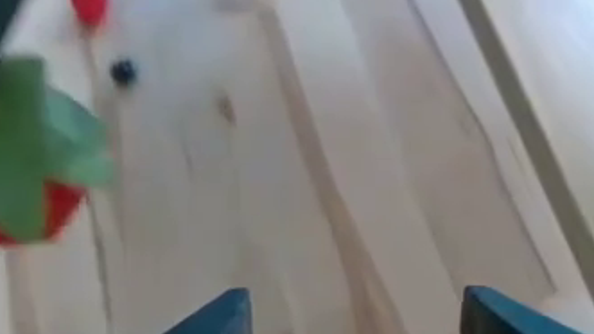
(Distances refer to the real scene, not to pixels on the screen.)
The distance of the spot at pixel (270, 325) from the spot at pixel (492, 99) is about 19.9cm.
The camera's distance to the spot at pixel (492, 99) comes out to 36.6cm.
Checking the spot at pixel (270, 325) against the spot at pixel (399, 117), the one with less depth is the spot at pixel (270, 325).
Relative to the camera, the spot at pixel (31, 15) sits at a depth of 36.2cm.
